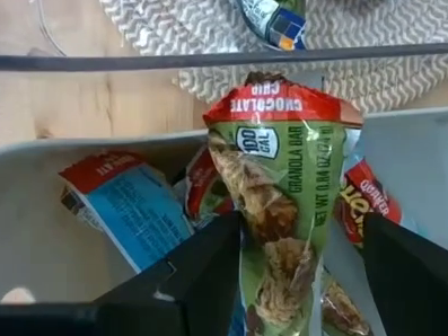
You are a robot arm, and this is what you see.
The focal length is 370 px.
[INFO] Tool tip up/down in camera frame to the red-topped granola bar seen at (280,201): up
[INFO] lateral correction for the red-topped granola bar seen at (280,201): left 0.7 cm
